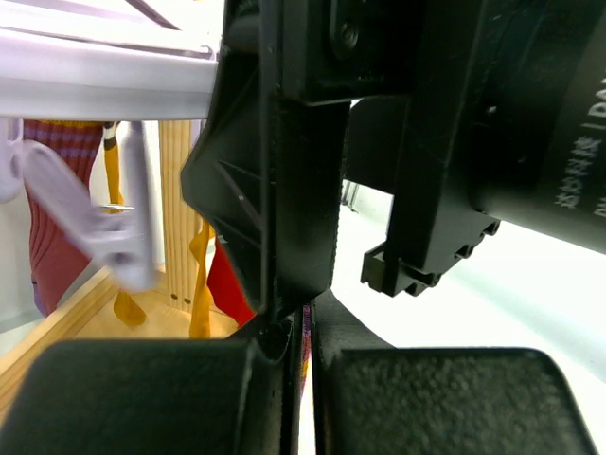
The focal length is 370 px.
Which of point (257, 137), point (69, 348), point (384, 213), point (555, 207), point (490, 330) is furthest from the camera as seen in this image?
point (384, 213)

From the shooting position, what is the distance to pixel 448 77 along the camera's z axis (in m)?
0.064

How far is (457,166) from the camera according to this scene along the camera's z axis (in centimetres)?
7.2

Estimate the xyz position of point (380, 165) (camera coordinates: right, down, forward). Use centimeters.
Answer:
(3.1, -2.7, 16.0)

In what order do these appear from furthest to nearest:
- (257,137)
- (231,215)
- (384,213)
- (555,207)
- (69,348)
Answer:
1. (384,213)
2. (231,215)
3. (257,137)
4. (555,207)
5. (69,348)

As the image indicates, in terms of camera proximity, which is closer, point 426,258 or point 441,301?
point 426,258

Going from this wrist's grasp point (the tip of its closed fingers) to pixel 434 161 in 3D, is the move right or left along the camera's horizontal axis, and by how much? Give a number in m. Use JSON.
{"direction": "right", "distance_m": 0.026}

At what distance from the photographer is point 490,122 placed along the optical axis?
0.071m

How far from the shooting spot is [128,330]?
506mm

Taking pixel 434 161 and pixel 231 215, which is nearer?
pixel 434 161

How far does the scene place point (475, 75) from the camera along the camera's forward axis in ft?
0.207

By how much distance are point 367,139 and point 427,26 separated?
0.314 feet

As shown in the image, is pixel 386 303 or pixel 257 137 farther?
pixel 386 303

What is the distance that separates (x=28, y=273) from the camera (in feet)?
1.602

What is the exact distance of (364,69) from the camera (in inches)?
2.53

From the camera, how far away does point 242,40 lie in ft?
0.233

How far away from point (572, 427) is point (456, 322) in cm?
66.4

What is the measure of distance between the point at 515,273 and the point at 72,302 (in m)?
0.740

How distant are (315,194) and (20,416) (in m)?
0.059

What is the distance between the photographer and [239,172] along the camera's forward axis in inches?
4.14

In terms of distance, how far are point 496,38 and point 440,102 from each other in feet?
0.044

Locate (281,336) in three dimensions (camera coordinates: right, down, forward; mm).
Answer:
(-6, 24, 84)

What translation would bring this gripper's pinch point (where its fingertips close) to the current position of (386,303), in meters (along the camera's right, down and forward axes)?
(0.137, 0.110, 0.491)

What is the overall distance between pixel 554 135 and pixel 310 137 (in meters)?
0.043

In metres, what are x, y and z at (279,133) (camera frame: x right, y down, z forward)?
(-0.005, -0.017, 0.065)

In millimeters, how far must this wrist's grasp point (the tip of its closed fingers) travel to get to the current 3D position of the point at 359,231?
673

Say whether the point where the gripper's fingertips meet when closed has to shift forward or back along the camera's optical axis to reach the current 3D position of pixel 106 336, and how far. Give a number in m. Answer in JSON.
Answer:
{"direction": "forward", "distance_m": 0.341}
